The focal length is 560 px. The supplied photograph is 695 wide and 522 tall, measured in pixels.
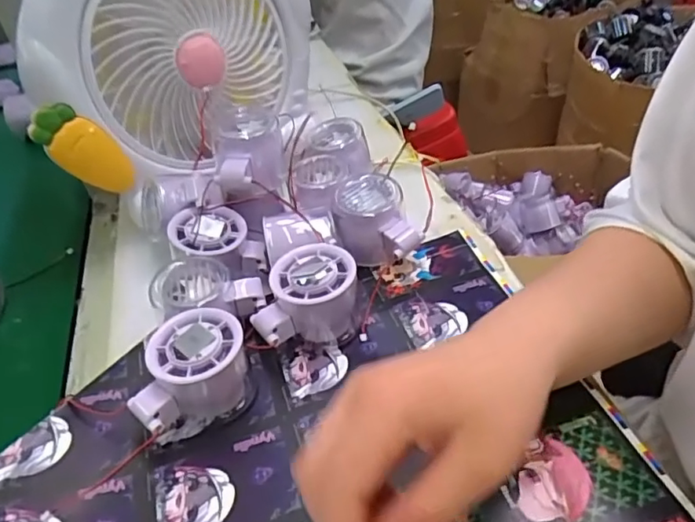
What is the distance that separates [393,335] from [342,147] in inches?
7.82

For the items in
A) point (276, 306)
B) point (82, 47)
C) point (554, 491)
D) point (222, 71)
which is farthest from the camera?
point (222, 71)

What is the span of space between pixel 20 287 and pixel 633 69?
4.179ft

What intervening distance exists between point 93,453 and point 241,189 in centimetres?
21.4

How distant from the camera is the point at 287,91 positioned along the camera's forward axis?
559mm

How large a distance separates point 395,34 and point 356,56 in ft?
0.314

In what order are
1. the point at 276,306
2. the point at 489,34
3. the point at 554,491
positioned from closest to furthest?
the point at 554,491 < the point at 276,306 < the point at 489,34

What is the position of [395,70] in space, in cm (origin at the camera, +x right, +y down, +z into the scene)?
(9.5, -37.7, 111.8)

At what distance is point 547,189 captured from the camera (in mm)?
1129

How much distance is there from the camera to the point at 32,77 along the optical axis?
0.441m

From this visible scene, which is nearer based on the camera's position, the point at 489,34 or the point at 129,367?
the point at 129,367

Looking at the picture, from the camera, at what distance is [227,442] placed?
1.164 ft

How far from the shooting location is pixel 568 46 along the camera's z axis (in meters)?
1.680

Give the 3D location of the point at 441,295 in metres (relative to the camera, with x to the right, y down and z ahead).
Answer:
(0.072, 0.027, 0.429)

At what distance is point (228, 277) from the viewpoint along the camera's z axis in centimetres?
41.2

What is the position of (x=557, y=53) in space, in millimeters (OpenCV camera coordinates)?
(621, -615, 1671)

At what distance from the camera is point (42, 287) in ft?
1.722

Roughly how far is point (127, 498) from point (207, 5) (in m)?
0.401

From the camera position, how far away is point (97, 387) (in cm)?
38.5

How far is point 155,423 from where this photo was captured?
1.101 ft

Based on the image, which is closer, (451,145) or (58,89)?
(58,89)

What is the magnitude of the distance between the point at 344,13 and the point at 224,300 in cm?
80.4

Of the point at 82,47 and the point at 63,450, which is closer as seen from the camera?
the point at 63,450
